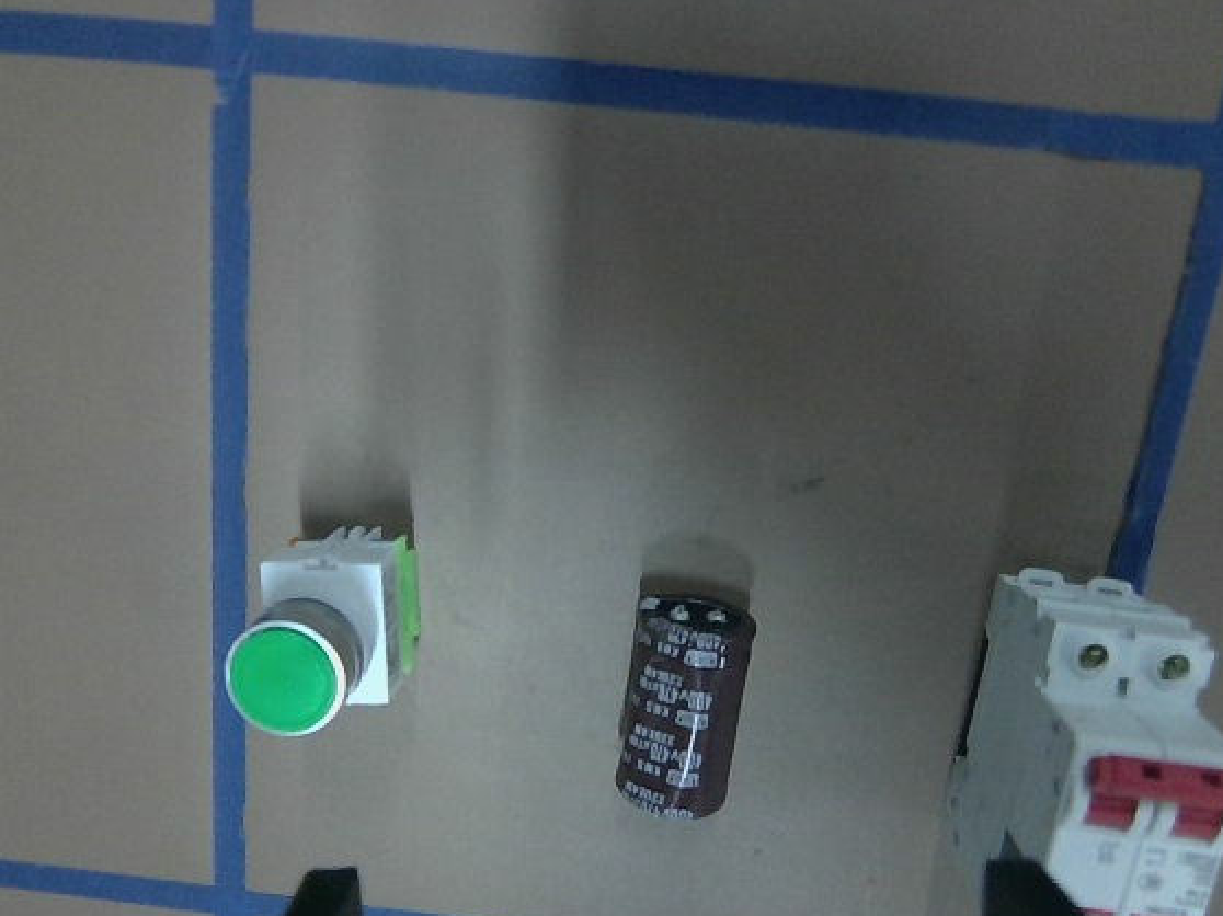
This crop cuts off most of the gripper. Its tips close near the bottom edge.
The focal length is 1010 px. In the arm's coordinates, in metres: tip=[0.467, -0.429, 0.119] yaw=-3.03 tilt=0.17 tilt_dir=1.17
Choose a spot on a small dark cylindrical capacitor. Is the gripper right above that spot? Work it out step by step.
Small dark cylindrical capacitor: at (693, 640)
Where the gripper would land: (666, 656)
Gap right in the image: about 0.007 m
Gap up in the image: about 0.004 m
Image right, in the arm's axes = (cos(yaw), sin(yaw)) = (cos(-3.03), sin(-3.03)) = (-0.994, -0.111)
Image up, in the arm's axes = (-sin(yaw), cos(yaw)) = (0.111, -0.994)
Move = gap right * image right + gap up * image up = 0.007 * (-0.994, -0.111) + 0.004 * (0.111, -0.994) = (-0.007, -0.005) m
New position = tip + move = (0.467, -0.429) + (-0.007, -0.005) = (0.460, -0.434) m
Length of the move = sqrt((-0.007)^2 + (-0.005)^2) = 0.009 m
Lined up (within 0.02 m)? 0.009 < 0.02, so yes
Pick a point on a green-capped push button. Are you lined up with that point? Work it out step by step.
Green-capped push button: at (283, 678)
Where the gripper would land: (666, 656)
Gap right in the image: about -0.085 m
Gap up in the image: about 0.006 m, ignoring height (the point only appears below the landing spot because of the viewpoint)
Image right, in the arm's axes = (cos(yaw), sin(yaw)) = (cos(-3.03), sin(-3.03)) = (-0.994, -0.111)
Image up, in the arm's axes = (-sin(yaw), cos(yaw)) = (0.111, -0.994)
Move = gap right * image right + gap up * image up = -0.085 * (-0.994, -0.111) + 0.006 * (0.111, -0.994) = (0.085, 0.003) m
New position = tip + move = (0.467, -0.429) + (0.085, 0.003) = (0.552, -0.426) m
Length of the move = sqrt(0.085^2 + 0.003^2) = 0.085 m
Lined up (within 0.02 m)? 0.085 >= 0.02, so no
